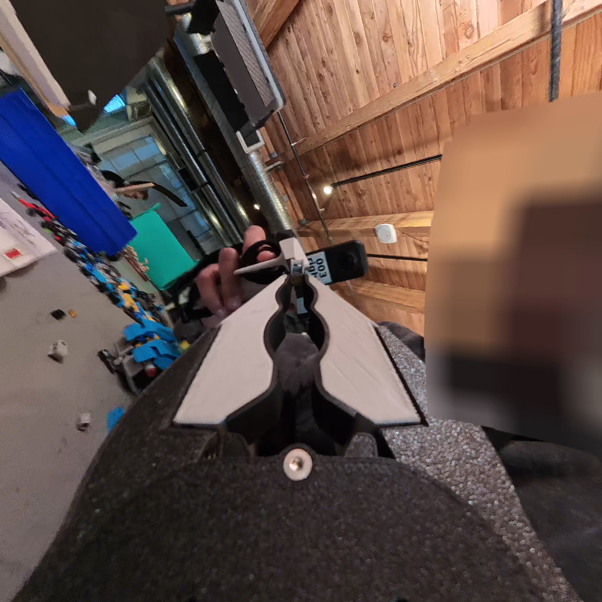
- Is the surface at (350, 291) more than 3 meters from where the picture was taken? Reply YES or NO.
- YES
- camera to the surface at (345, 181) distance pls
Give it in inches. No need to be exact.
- 138 inches, roughly.
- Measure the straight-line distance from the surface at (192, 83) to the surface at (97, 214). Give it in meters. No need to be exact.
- They're about 5.97 meters apart.
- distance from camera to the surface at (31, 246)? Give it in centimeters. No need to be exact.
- Roughly 28 centimeters.
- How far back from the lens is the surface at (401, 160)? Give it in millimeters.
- Somewhere near 2811 millimeters.
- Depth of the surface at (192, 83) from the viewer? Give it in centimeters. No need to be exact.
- Approximately 474 centimeters.
